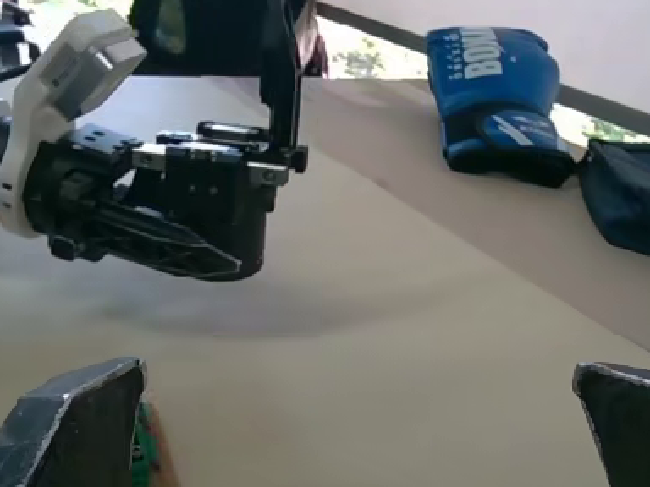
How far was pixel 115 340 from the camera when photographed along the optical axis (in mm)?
315

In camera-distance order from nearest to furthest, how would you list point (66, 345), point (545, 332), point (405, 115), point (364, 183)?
point (66, 345)
point (545, 332)
point (364, 183)
point (405, 115)

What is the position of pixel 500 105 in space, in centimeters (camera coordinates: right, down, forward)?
(18.6, -14.5, 71.4)

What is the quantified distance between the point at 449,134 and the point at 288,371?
0.442m

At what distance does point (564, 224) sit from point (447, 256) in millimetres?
165

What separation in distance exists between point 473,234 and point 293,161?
0.744ft

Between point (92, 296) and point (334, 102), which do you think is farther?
point (334, 102)

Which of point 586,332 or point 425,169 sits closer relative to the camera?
point 586,332

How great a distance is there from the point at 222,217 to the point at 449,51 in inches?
21.44

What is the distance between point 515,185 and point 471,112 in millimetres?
105

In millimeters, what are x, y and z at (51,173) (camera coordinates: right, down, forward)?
(-131, -33, 320)

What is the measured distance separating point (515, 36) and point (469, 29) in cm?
5.4

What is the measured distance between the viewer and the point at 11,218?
32.6 centimetres

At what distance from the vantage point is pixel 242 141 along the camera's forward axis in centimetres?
33.9

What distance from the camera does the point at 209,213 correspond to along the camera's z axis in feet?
1.059

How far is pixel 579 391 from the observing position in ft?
0.338

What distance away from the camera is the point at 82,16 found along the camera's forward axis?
31.1 cm

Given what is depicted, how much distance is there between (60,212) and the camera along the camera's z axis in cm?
32.1

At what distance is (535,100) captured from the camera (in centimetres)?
74.3

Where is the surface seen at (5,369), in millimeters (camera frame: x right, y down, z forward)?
(-139, 55, 285)

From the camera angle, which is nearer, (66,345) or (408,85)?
(66,345)

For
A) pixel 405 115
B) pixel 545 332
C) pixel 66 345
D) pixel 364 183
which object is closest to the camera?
pixel 66 345

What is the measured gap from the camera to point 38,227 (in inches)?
12.97
